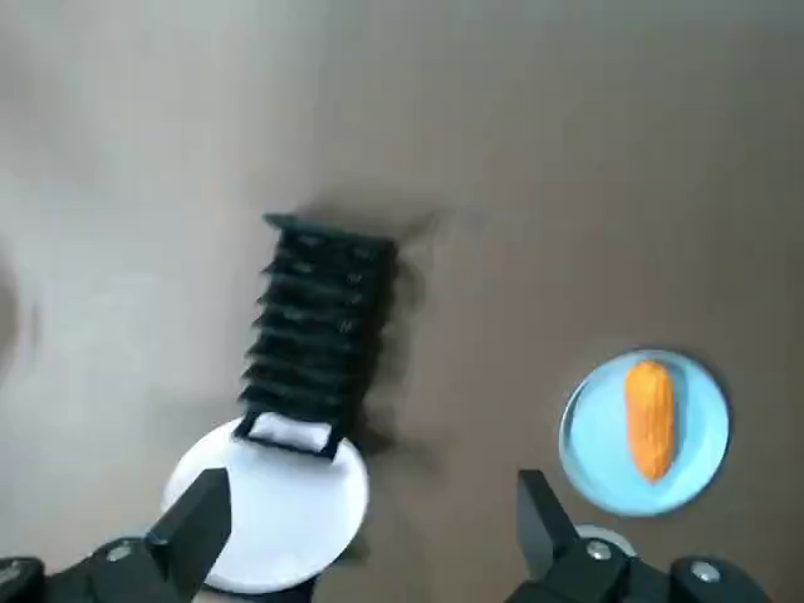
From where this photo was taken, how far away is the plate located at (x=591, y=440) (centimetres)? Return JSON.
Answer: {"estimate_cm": 54.6}
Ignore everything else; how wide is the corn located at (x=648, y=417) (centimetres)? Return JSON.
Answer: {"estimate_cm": 4.8}
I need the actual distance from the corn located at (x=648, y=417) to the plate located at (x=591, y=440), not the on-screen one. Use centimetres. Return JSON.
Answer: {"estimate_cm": 6.7}
